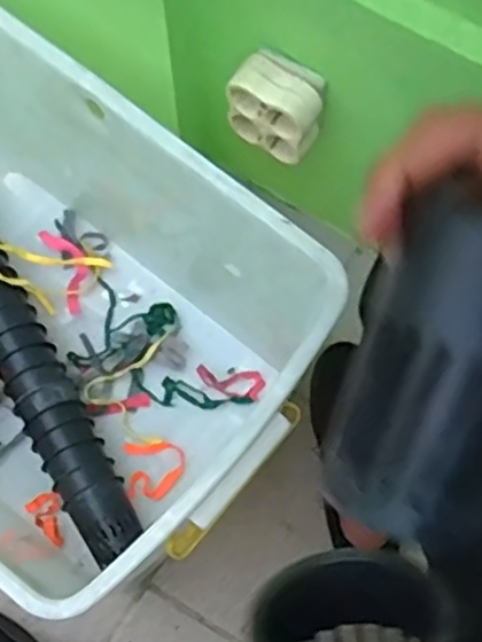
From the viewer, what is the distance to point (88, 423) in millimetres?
797

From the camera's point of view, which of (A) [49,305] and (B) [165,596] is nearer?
(B) [165,596]

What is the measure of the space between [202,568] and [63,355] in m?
0.293

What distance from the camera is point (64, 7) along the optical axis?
814mm

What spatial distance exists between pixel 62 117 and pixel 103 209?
0.526ft

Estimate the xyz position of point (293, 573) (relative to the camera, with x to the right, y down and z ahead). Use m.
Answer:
(0.021, 0.102, 0.286)

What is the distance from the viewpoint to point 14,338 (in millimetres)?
823

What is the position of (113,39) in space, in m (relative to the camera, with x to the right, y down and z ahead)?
(-0.126, -0.264, 0.811)

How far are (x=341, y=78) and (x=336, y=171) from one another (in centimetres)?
11.6

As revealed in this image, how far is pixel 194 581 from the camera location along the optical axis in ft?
2.615

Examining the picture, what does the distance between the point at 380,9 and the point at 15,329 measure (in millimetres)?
468

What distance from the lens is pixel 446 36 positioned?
2.170ft

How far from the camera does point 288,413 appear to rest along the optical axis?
2.106 ft

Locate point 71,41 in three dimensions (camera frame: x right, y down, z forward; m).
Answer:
(-0.175, -0.276, 0.854)

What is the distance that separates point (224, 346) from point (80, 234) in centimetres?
22.5

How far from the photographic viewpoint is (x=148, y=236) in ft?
3.026

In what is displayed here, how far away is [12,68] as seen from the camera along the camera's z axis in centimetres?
76.9

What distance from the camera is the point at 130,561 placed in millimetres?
553

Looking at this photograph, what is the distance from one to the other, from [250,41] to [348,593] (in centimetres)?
62.1
